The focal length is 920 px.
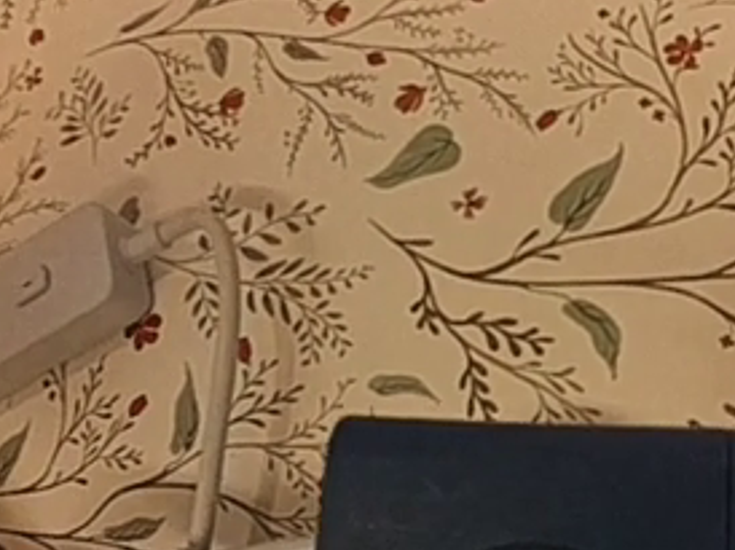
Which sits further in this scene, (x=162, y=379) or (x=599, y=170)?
(x=162, y=379)

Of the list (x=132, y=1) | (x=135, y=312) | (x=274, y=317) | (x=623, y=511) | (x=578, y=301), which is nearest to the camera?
(x=623, y=511)

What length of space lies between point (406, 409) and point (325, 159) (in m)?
0.098

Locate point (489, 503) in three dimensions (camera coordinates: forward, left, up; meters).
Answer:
(0.087, -0.012, -0.022)

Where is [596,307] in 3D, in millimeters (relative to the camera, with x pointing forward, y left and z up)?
(270, -69, -10)

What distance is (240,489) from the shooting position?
0.302m

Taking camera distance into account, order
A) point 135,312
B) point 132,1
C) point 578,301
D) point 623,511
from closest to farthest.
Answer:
point 623,511, point 578,301, point 135,312, point 132,1

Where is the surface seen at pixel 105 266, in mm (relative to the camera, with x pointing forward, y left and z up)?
(324, 95, 4)

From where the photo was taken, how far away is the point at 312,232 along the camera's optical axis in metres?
0.322

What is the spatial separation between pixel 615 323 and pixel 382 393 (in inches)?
3.04

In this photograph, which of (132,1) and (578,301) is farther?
(132,1)

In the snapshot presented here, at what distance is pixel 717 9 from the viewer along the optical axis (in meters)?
0.284

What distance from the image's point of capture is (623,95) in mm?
288

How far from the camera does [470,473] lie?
0.292 ft

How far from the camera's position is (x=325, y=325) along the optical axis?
1.008 ft

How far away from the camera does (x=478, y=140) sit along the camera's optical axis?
1.002ft

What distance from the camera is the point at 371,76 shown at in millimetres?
333

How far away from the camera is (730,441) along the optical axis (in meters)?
0.084

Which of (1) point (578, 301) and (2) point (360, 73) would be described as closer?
(1) point (578, 301)

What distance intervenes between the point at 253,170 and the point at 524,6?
11.5 centimetres

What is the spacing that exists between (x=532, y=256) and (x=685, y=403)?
6.7 centimetres

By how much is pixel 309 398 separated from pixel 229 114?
12.3 centimetres
